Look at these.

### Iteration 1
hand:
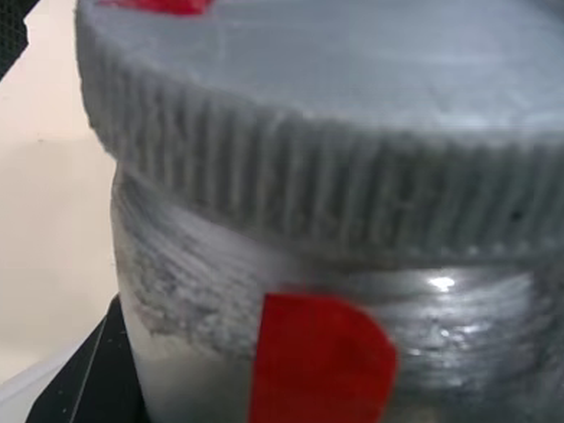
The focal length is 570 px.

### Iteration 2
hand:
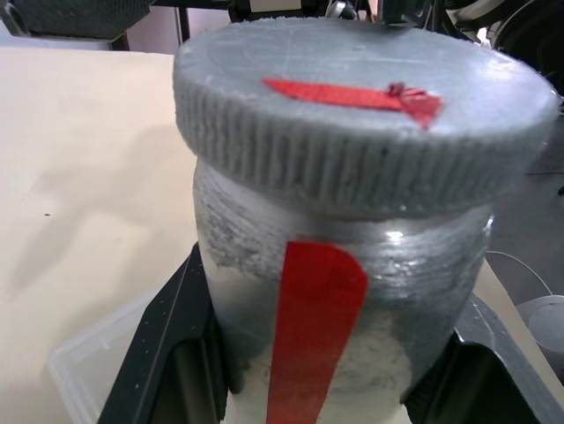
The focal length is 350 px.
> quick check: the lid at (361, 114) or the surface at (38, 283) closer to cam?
the lid at (361, 114)
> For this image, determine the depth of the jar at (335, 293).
approx. 2.2 inches
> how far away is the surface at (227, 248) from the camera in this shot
approx. 2.2 inches
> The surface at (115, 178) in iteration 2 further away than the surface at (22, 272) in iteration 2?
yes
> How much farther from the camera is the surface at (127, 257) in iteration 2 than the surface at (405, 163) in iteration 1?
7.6 inches
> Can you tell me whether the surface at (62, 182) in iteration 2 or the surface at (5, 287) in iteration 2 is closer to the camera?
the surface at (5, 287) in iteration 2
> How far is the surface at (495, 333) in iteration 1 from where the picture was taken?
approx. 2.2 inches
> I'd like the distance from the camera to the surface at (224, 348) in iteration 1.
approx. 2.1 inches
